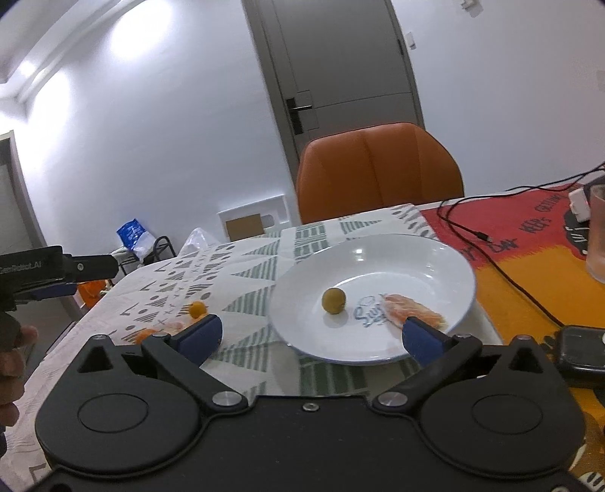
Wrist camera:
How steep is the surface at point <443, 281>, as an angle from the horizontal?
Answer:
41 degrees
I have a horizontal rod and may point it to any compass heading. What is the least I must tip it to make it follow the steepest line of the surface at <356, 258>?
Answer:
40 degrees
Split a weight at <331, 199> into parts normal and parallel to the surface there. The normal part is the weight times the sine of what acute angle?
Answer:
23 degrees
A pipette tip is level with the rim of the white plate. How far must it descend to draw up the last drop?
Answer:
34 mm
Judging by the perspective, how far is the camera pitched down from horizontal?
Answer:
24 degrees
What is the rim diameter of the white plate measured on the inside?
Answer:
193 mm
